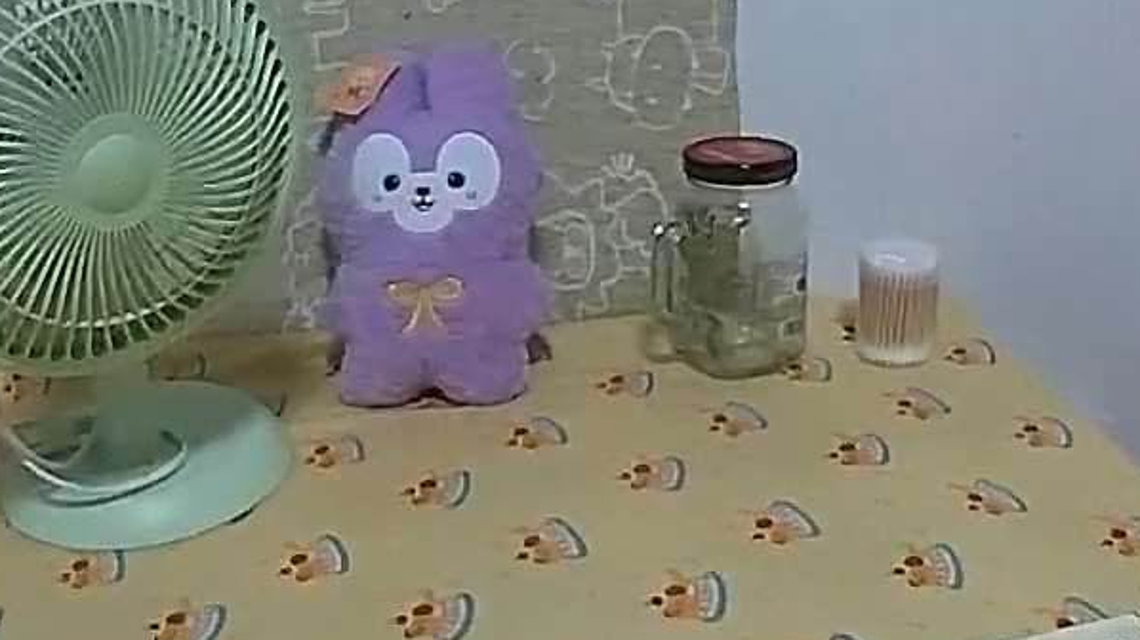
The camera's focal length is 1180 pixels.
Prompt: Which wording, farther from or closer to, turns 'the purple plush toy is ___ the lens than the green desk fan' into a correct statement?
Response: farther from

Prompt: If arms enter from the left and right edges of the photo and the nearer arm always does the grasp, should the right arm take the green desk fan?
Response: no

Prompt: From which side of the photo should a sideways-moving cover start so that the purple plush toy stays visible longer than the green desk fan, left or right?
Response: left

